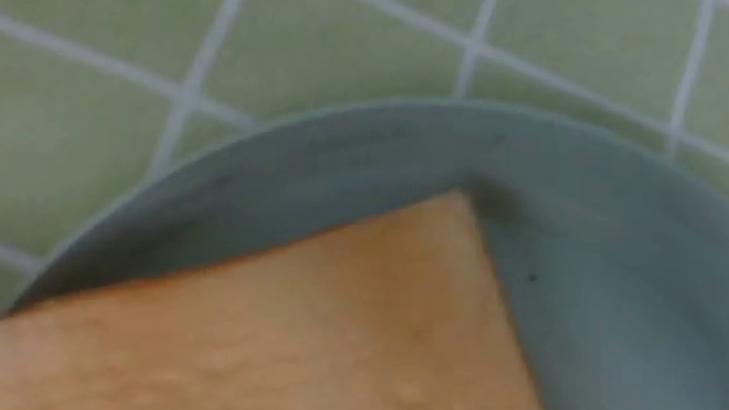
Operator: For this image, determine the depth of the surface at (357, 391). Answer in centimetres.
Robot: Its depth is about 18.2 centimetres.
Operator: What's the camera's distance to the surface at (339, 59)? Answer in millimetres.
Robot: It's 253 millimetres away.
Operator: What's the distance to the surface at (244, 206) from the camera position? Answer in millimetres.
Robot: It's 226 millimetres away.
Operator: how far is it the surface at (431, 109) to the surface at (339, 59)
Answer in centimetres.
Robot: About 2.7 centimetres.
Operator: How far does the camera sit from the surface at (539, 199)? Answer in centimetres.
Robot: 24.2 centimetres.
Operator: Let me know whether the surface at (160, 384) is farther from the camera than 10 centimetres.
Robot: Yep
